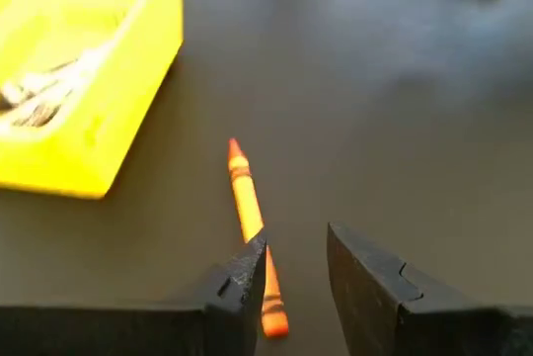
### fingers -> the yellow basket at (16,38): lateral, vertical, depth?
left by 16.3 centimetres, up by 7.2 centimetres, forward by 11.9 centimetres

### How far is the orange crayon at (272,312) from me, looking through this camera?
approx. 11.7 centimetres

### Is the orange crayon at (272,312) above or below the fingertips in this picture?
below

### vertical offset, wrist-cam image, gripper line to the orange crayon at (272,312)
down by 3.0 centimetres

